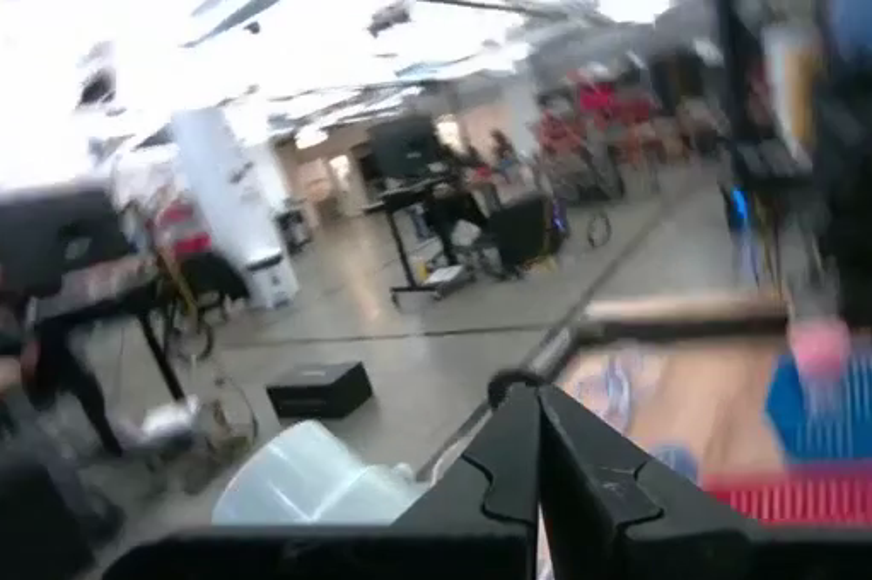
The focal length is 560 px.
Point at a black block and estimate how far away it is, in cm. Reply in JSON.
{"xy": [319, 391], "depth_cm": 301.9}
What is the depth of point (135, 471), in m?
3.133
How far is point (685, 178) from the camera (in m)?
5.079
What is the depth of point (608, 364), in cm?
68.0
